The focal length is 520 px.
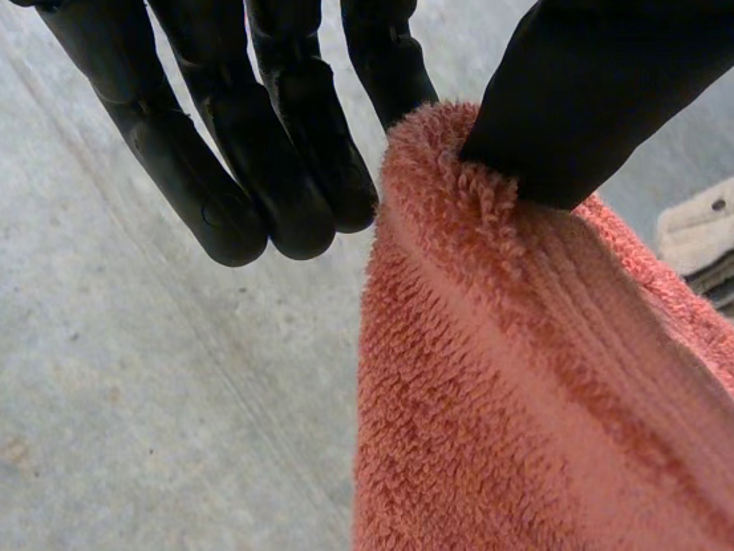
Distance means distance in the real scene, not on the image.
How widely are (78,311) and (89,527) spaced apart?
25.7 cm

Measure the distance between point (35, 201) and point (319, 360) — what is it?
0.424m

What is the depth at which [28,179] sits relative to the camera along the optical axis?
647mm

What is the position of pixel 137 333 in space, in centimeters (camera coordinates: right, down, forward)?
(-29.5, 7.5, 66.5)

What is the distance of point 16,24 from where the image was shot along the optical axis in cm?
67.1

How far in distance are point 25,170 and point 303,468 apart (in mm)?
531

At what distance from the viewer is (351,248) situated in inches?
31.36

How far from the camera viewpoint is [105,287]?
660mm

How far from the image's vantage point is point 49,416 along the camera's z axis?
61.3 centimetres

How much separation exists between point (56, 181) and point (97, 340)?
0.213m

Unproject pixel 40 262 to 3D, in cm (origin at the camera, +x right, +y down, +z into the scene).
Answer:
(-40.6, -1.7, 63.7)

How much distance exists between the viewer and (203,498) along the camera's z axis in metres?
0.661

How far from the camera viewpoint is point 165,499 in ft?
2.114

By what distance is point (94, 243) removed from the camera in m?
0.664

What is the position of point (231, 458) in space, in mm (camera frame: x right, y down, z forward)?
(-177, 240, 683)

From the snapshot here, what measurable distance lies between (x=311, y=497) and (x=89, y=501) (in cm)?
27.4

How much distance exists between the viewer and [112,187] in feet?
2.239

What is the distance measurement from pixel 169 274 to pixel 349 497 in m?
0.396
